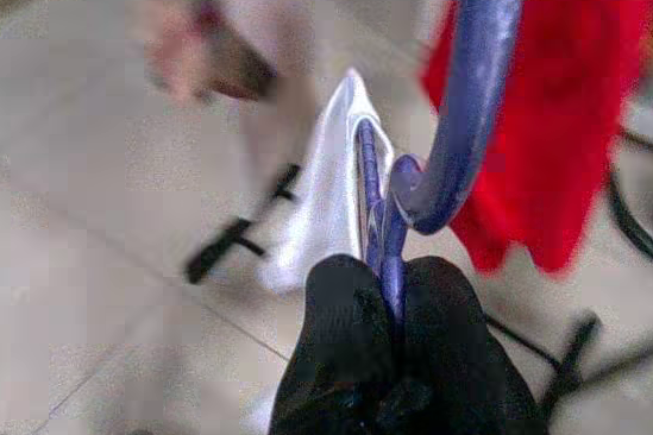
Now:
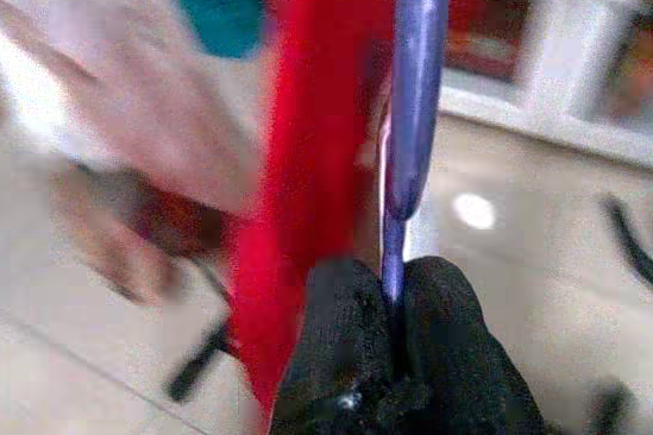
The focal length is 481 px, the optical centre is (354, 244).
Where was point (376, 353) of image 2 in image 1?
on the gripper
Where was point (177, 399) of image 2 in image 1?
[194, 281]
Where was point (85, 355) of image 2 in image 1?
[108, 228]
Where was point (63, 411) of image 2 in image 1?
[85, 273]
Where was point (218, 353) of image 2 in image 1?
[237, 242]
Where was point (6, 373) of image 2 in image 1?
[30, 234]
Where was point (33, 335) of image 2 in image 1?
[58, 204]
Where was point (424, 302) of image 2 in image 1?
on the gripper
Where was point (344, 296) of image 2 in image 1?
on the gripper
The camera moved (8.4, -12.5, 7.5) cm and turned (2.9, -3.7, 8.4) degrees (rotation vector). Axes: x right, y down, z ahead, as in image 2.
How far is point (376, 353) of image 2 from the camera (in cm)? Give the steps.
In image 1: it moves with the camera, so can't triangulate
Depth: about 6.5 cm
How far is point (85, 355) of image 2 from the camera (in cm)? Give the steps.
In image 1: (108, 228)
Lens distortion: small
With the camera's turn undone = (108, 228) rotated by (-2.9, 3.7, -8.4) degrees = (148, 285)
Shift in y = 285 - 355 = -70 px
Pixels from centre = 285 - 244 = 41 px
Depth = (focal length * move down - pixels from centre * move ahead) / shift = (481 * (-12.5) - 41 * 7.5) / (-70) = (-6012.5 - 307.5) / (-70) = -6320 / (-70) = 90.3 cm
